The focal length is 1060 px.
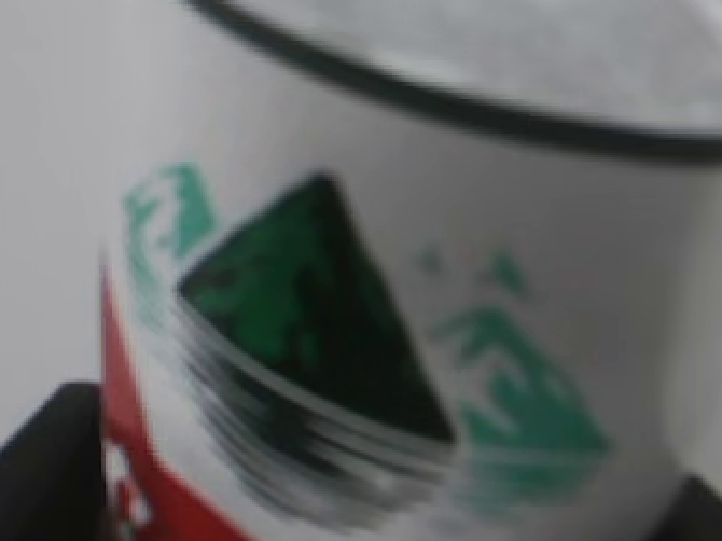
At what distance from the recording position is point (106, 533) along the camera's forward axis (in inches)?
4.40

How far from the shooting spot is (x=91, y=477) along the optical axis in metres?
0.106

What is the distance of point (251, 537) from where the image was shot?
75 mm

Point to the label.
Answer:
(367, 414)

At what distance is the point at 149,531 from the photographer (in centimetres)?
8.4

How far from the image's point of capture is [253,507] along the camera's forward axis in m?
0.074

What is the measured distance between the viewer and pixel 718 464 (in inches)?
10.39

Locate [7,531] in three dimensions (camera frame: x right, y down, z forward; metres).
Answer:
(-0.029, 0.021, 0.088)

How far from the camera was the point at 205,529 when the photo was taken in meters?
0.077

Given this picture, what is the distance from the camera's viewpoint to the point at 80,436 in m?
0.104
